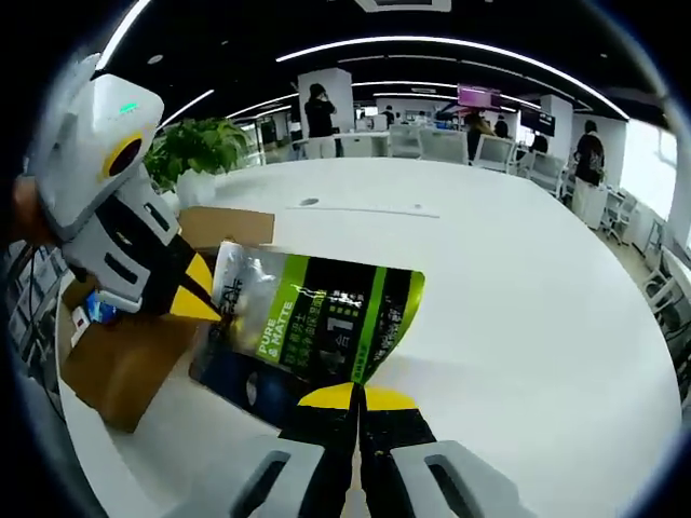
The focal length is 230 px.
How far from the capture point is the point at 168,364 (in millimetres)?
145

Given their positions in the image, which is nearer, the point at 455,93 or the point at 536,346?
the point at 536,346

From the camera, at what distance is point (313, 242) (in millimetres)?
304

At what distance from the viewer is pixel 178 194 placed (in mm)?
536

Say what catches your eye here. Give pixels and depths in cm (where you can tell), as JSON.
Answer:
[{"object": "brown cardboard shoe box", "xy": [140, 345]}, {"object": "white table", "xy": [518, 301], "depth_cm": 18.9}, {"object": "potted green plant", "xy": [200, 146], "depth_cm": 45.8}, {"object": "pouch", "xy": [313, 318], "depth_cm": 14.0}]

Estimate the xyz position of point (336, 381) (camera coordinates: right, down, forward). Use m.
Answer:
(-0.011, 0.062, 0.126)

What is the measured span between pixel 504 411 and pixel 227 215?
0.950 ft

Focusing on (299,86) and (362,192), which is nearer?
(362,192)

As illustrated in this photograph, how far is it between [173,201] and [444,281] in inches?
44.60

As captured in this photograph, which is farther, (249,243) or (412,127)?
(412,127)

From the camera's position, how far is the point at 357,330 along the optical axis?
0.131 meters

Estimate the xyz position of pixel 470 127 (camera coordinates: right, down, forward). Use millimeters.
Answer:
(1278, -1665, 1910)

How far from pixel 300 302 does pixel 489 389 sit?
0.146 m

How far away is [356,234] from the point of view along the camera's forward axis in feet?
1.022

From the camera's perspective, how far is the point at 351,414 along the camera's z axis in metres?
0.077

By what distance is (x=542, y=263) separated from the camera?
236mm

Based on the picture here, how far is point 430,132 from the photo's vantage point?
5.223 feet

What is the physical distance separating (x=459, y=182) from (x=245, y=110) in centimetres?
621.3
